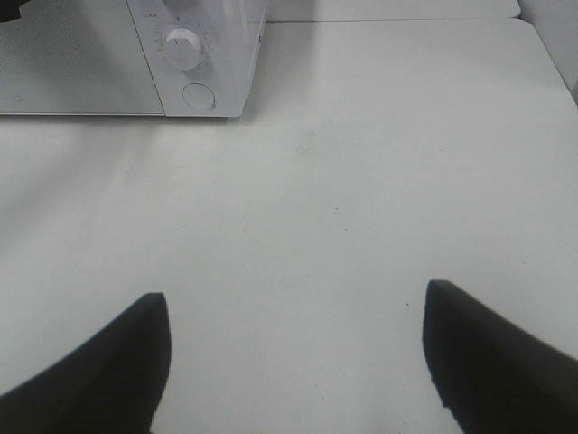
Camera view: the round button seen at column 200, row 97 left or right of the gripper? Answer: Left
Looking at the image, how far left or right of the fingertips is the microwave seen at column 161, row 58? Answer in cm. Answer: 12.5 centimetres to the left
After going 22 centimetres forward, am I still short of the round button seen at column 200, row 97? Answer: Yes
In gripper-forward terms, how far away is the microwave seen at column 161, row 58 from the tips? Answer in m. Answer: 0.398 metres
